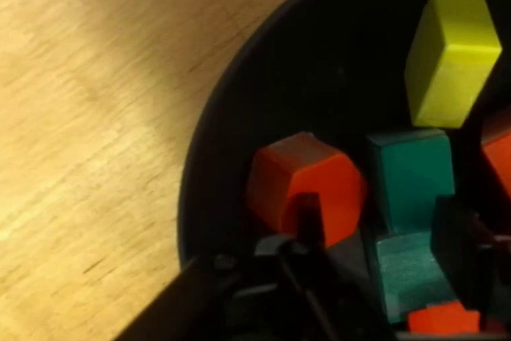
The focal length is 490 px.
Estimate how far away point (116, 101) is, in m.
0.194
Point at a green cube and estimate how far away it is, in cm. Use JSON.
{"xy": [413, 162], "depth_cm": 17.1}
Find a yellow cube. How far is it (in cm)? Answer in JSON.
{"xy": [454, 51], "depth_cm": 14.5}
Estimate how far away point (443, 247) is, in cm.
16.0
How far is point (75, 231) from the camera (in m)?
0.208
